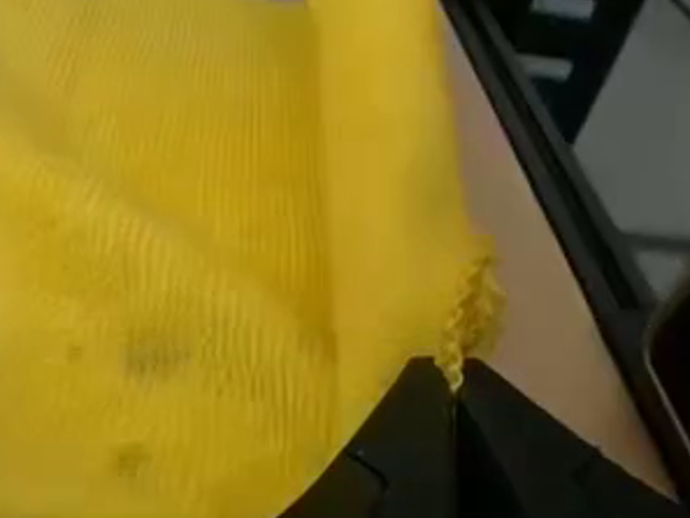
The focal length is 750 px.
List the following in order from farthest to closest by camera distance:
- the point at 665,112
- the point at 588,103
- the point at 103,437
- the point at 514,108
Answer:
1. the point at 665,112
2. the point at 588,103
3. the point at 514,108
4. the point at 103,437

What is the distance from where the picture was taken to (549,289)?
0.180 metres

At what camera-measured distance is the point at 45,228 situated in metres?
0.158

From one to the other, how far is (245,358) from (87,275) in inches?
1.44

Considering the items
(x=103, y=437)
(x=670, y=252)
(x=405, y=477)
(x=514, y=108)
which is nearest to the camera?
(x=405, y=477)

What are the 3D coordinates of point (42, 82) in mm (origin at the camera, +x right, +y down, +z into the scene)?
(-77, -45, 196)

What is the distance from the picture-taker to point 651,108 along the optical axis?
2.144 m

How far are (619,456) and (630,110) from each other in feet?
7.056

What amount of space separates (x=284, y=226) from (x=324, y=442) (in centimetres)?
5.8

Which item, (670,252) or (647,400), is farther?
(670,252)

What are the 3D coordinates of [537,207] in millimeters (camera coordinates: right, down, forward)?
(53, -14, 206)

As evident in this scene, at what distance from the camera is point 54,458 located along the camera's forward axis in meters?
0.124

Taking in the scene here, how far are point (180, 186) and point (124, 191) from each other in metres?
0.013

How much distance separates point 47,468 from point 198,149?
0.091 m

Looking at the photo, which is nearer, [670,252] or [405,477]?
[405,477]

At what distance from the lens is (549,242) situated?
0.194m

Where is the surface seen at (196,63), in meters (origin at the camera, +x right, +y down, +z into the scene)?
(-0.042, -0.056, 0.217)

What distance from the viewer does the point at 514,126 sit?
23.5cm

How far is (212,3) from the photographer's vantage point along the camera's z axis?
0.799 ft

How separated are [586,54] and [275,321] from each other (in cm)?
44.4

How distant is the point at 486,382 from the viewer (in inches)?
3.71

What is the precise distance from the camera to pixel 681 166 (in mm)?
1909
